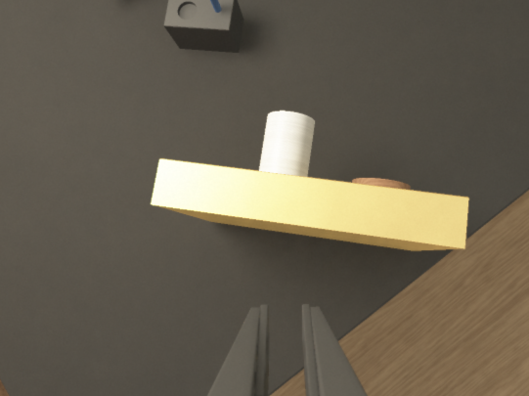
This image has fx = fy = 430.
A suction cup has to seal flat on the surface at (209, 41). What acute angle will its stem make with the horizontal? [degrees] Roughly 0°.
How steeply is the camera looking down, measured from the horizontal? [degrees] Roughly 79°.
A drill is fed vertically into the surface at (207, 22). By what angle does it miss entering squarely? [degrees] Roughly 1°.
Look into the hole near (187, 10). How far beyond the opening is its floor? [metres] Roughly 0.004 m.
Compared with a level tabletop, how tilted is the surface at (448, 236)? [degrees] Roughly 0°.
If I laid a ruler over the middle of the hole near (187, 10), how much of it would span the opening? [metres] Roughly 0.018 m.
